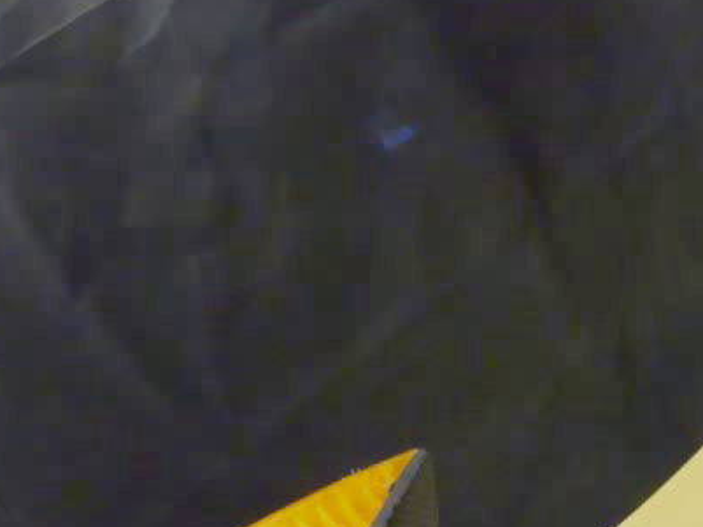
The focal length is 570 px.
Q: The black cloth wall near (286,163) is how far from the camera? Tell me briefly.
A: Depth: 491 mm.
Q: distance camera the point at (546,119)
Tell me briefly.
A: 501 mm.
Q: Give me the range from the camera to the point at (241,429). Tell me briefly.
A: Maybe 507 mm.
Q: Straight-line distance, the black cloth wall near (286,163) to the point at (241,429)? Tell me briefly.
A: Roughly 270 mm.
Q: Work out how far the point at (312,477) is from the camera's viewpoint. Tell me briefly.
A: Roughly 512 mm.
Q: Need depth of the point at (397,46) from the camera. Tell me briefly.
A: 487 mm from the camera.
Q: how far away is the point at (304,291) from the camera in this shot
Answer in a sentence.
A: That's 502 mm.
